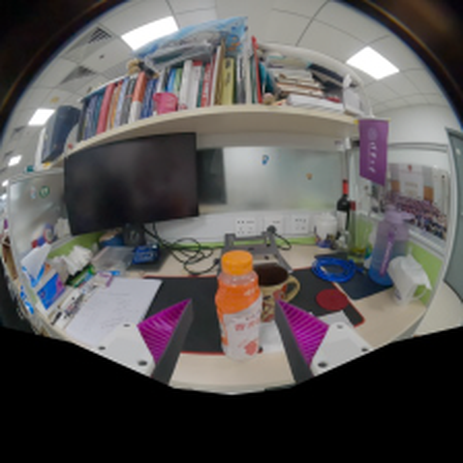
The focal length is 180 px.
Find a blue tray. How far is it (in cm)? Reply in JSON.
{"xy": [366, 286], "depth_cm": 38.7}
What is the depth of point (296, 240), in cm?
73.8
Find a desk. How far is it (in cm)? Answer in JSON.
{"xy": [228, 368], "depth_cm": 23.2}
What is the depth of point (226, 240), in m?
0.643
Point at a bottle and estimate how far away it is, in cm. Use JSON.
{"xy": [240, 306], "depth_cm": 19.3}
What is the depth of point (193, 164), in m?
0.607
